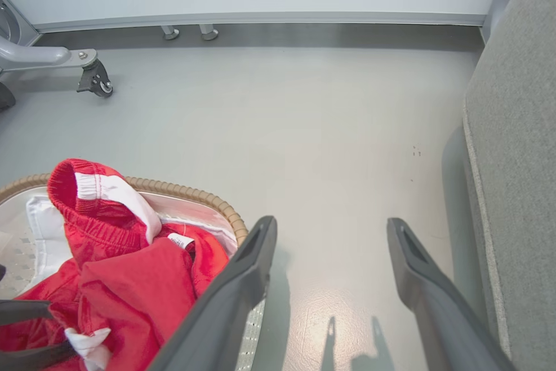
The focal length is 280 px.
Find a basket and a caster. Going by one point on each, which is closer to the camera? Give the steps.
Basket: pixel (197, 194), depth: about 23.9 cm
Caster: pixel (96, 82), depth: about 50.5 cm
Comparison: 23.9 < 50.5
Closer to the camera: basket
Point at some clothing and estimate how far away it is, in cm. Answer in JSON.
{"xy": [130, 282], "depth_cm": 18.6}
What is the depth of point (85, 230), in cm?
23.1
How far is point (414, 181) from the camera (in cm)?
40.5
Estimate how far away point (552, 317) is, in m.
0.15
